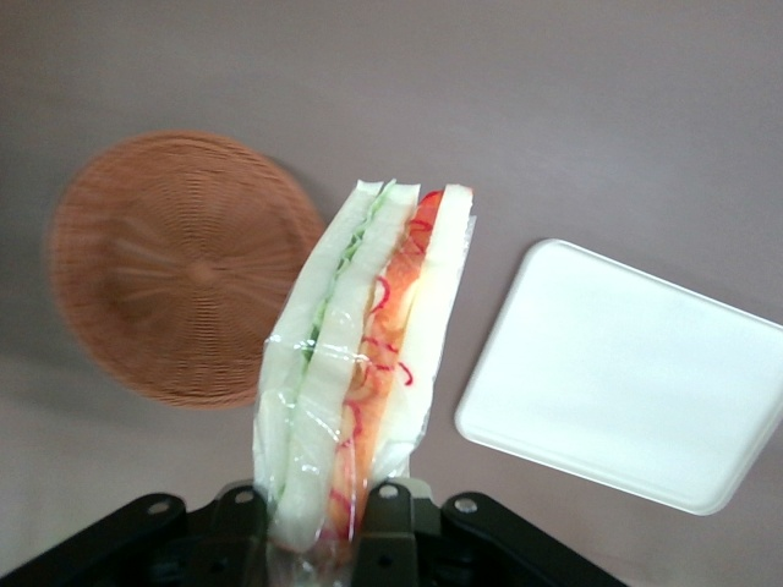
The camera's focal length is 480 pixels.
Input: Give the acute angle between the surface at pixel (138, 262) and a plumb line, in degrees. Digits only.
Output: 89
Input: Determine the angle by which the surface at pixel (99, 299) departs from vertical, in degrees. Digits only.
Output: 35
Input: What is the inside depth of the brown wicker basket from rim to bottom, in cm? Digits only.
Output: 4.2
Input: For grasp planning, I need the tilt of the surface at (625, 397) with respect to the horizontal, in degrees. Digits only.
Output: 0
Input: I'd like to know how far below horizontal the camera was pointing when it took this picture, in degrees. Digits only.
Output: 77
